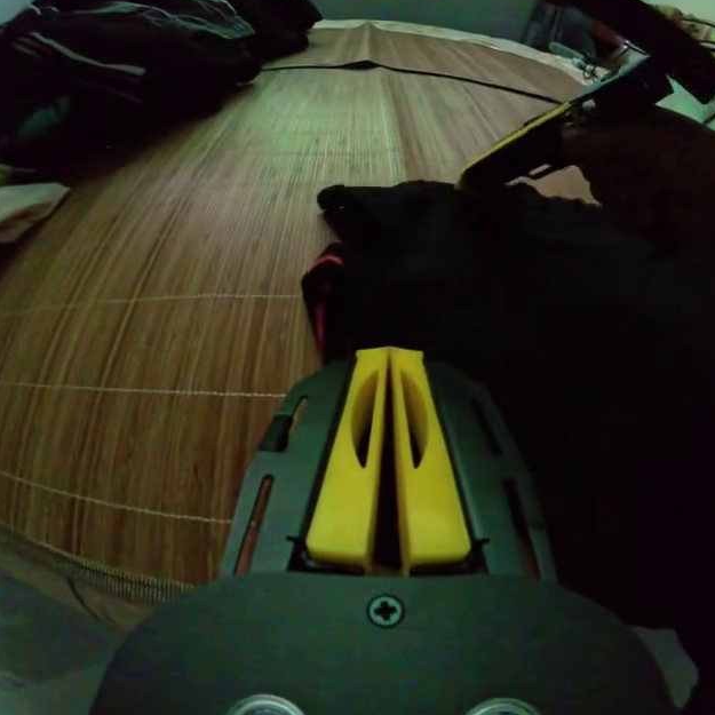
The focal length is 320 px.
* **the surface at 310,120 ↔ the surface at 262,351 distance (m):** 0.301
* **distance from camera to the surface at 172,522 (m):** 0.125
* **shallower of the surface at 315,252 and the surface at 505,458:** surface at 505,458
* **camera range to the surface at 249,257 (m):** 0.204
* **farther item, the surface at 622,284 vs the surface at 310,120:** surface at 310,120
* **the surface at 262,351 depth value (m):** 0.170
